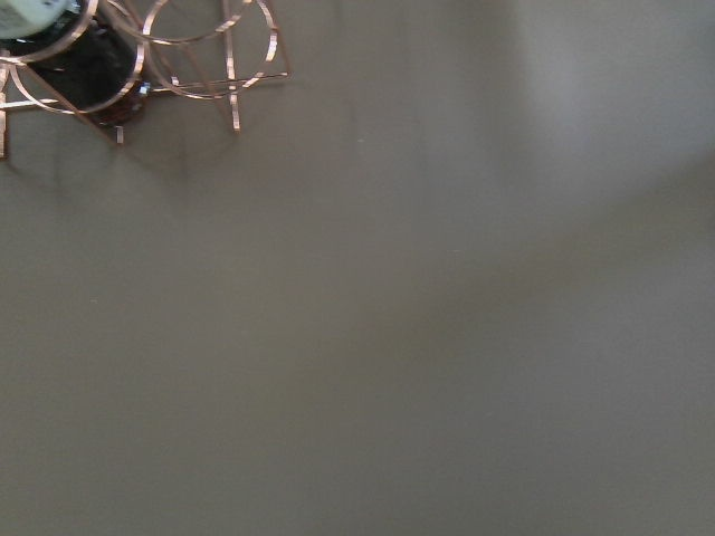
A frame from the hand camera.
The surface at (317, 331) and the surface at (88, 48) are 9.2 inches apart.
The surface at (346, 72) and the surface at (191, 498) are 13.1 inches apart.
The surface at (307, 507) and the surface at (558, 488) are 6.7 inches apart.
The estimated depth of the surface at (88, 48) from the camera is 12.7 inches.
Of the two, the surface at (558, 488) and the surface at (346, 72), the one nearest the camera is the surface at (558, 488).
In this image, the depth of the surface at (317, 331) is roughly 14.6 inches.
